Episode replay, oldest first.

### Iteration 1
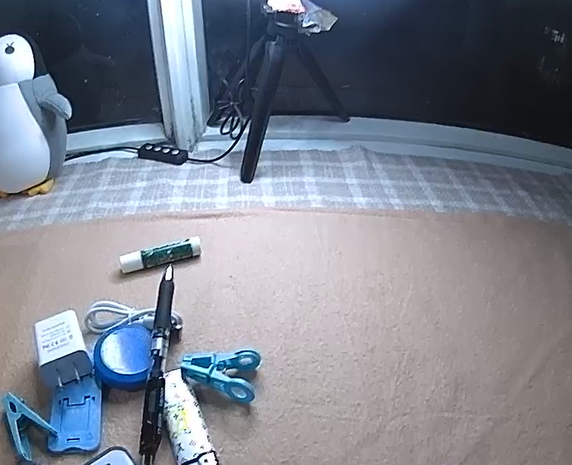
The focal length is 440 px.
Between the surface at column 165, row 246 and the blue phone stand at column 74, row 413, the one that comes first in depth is the blue phone stand at column 74, row 413.
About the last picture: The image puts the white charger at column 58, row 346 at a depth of 0.255 m.

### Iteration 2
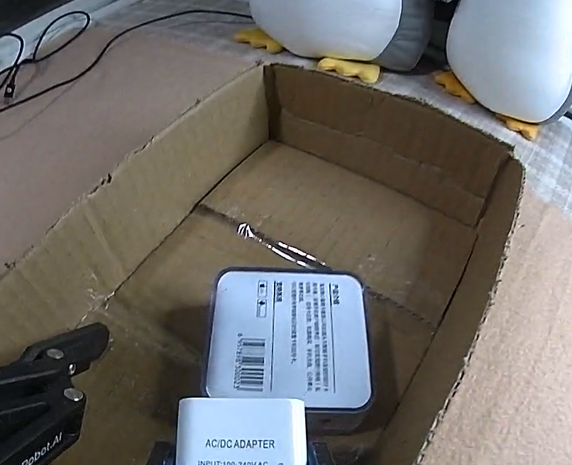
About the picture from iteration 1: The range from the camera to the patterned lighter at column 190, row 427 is 0.236 m.

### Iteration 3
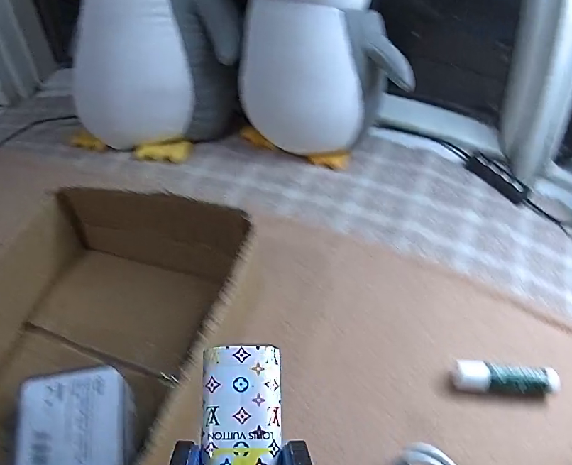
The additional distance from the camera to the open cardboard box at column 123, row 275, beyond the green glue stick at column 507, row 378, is 0.078 m.
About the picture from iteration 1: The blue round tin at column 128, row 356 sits 0.270 m from the camera.
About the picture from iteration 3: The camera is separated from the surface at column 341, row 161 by 0.398 m.
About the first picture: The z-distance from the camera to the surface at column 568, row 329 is 0.328 m.
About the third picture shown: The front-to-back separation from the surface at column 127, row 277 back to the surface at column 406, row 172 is 0.091 m.
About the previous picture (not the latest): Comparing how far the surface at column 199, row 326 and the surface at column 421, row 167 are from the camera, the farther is the surface at column 421, row 167.
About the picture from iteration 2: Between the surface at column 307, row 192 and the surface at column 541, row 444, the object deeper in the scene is the surface at column 307, row 192.
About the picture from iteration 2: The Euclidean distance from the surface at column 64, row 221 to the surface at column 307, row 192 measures 0.144 m.
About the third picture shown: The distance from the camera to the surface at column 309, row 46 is 0.327 m.
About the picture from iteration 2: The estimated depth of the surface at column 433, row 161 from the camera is 0.251 m.
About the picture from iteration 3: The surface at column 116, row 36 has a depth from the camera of 0.360 m.
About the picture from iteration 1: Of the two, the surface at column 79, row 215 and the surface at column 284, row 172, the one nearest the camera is the surface at column 79, row 215.
